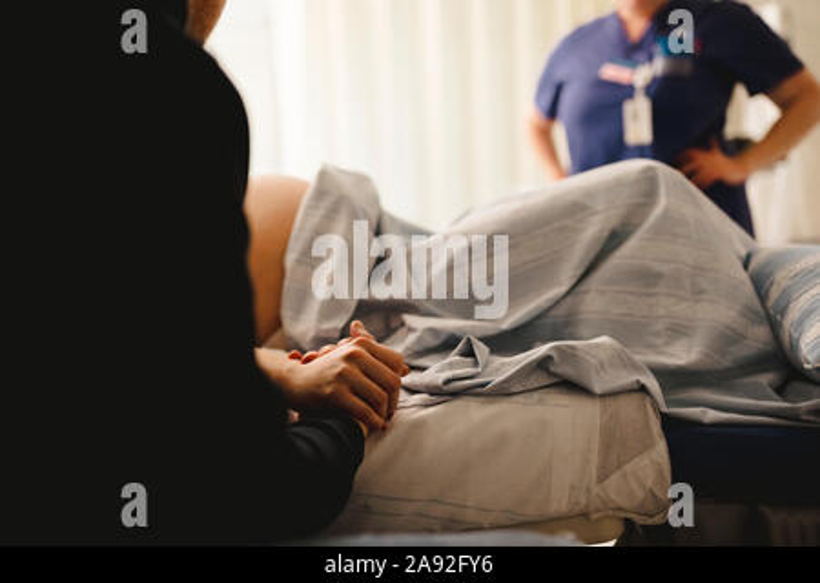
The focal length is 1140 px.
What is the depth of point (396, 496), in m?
1.318
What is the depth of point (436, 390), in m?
1.378
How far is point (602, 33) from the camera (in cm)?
207.9
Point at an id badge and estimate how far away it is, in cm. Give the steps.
Location: (638, 121)
Edges: (638, 93), (638, 144)
Span in pixels = 144 - 93 = 51 px
True span ≈ 9.0 cm
Depth = focal length · true span / span in pixels = 1140 · 9.0 / 51 = 201.2 cm
